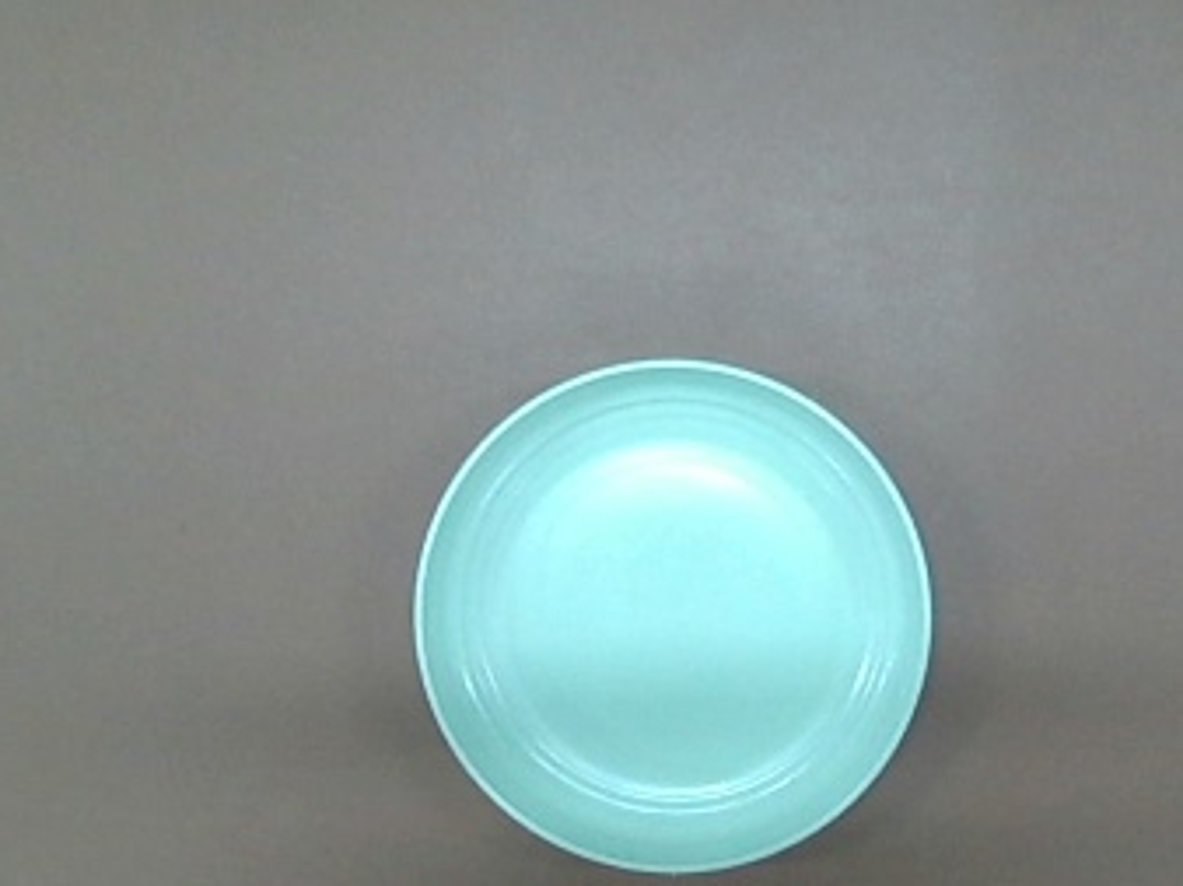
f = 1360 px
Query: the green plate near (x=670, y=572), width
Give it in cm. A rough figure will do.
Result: 19 cm
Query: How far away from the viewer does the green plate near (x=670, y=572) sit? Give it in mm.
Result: Roughly 534 mm from the viewpoint.
